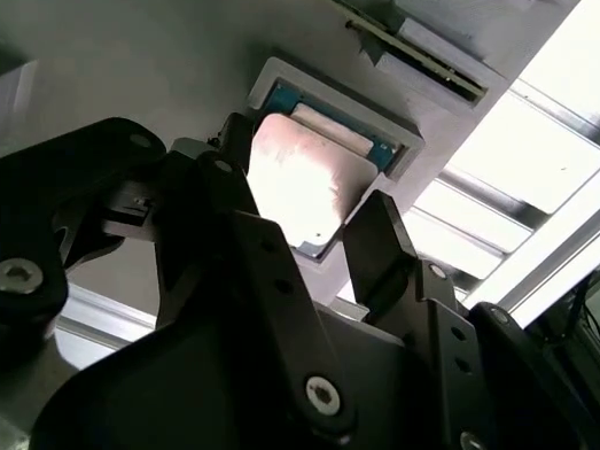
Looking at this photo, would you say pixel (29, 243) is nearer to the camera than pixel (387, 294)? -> yes
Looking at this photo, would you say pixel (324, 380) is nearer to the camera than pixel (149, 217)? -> yes
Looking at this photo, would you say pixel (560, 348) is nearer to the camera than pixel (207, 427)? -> no
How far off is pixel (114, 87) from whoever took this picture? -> roughly 149 mm
